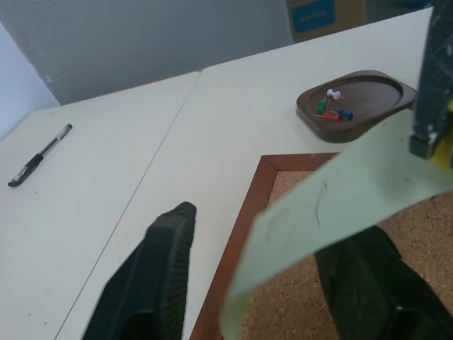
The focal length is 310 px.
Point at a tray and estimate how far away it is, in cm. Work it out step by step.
Position in the image: (375, 95)
Opposite edges: (309, 125), (398, 81)
Span in the image = √((398 − 309)² + (125 − 81)²) = 99 px
Physical span ≈ 9.2 cm
Distance from the camera = focal length × physical span ÷ span in the image = 310 × 9.2 ÷ 99 = 28.8 cm
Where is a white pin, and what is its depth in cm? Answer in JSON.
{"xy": [336, 94], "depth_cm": 29.0}
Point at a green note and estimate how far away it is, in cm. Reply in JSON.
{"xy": [375, 179], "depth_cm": 6.7}
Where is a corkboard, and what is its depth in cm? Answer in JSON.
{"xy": [289, 337], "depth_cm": 14.7}
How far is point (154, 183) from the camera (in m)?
0.30
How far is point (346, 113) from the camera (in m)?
0.26
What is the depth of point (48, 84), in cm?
70.6
